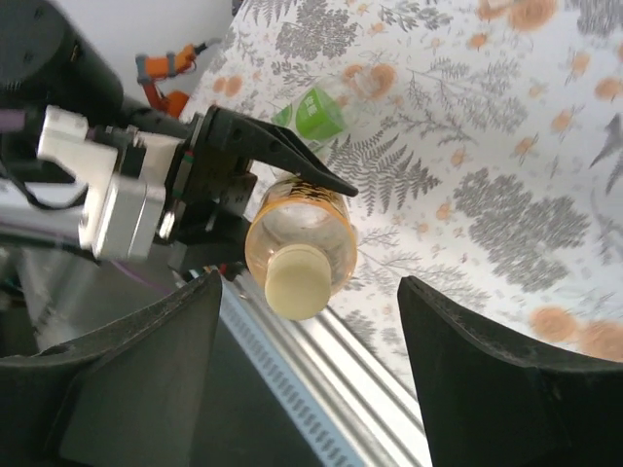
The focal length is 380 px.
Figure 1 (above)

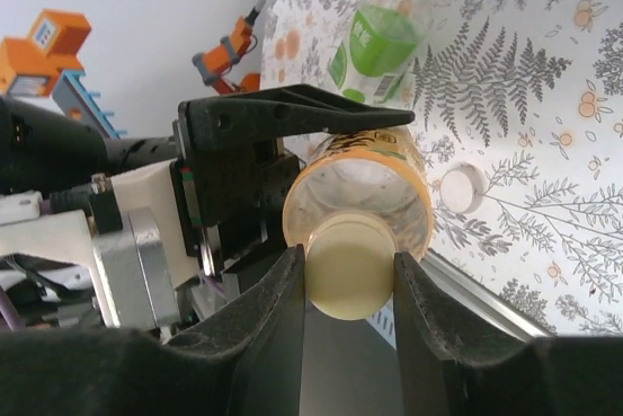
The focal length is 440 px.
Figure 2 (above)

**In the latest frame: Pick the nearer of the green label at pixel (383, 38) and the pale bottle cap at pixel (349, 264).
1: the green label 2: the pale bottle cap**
2: the pale bottle cap

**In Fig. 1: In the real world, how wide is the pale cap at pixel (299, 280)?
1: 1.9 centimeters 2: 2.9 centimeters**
2: 2.9 centimeters

